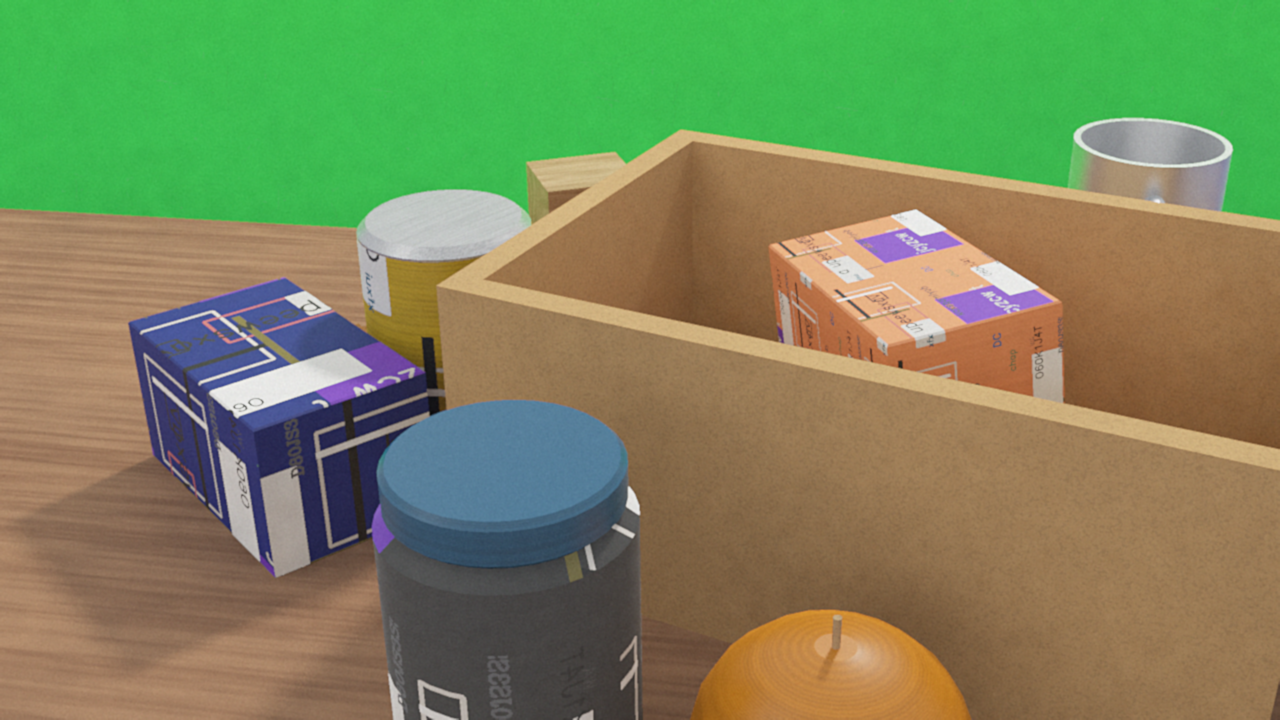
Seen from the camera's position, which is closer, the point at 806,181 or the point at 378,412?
the point at 378,412

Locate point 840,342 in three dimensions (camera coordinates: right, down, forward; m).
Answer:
(0.074, -0.006, 0.541)

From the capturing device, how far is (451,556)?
0.390 metres

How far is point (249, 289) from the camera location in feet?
2.172

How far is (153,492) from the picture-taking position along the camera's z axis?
637 millimetres

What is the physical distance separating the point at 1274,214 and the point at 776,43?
374 mm

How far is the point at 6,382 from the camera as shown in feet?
2.397

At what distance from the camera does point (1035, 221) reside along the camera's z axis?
61.5 cm

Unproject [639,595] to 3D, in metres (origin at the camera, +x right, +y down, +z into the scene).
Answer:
(0.000, 0.069, 0.431)

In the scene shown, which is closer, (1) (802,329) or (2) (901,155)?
(1) (802,329)

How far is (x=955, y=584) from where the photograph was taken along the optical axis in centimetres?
48.1

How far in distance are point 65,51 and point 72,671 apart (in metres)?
0.754

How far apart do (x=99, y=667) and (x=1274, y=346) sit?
1.539 ft

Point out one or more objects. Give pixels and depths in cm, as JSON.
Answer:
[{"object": "box", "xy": [275, 416], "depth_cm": 55.6}]

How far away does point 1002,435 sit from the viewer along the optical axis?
1.477 feet

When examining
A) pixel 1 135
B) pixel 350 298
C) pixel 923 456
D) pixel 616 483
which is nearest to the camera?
pixel 616 483

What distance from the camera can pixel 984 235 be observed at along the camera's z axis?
24.74 inches

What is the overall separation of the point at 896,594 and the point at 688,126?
64.6 cm
